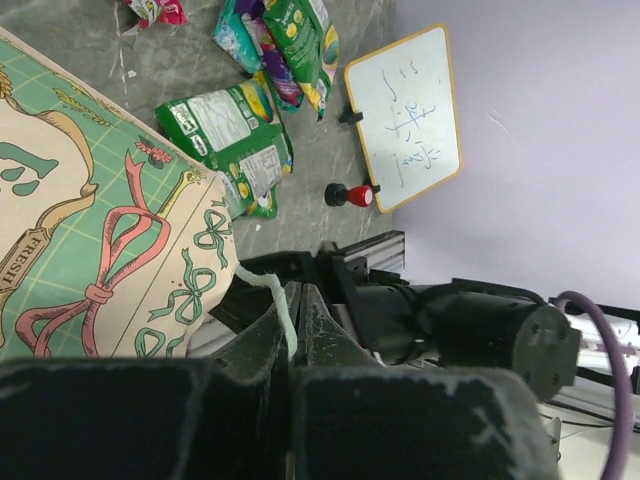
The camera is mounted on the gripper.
**Which is further into the scene, point [615, 106] or point [413, 239]?**
Point [413, 239].

**What depth does the camera see point [372, 140] at in centimeters?**
About 70.8 cm.

**So how much further back is point [446, 209] than point [371, 24], then in centimeters?**
About 14.1 cm.

**What is the direct line distance between point [513, 407] and point [62, 31] in centimeters?**
About 43.3 cm.

**Range to point [62, 31] in centimeters?**
About 33.6 cm.

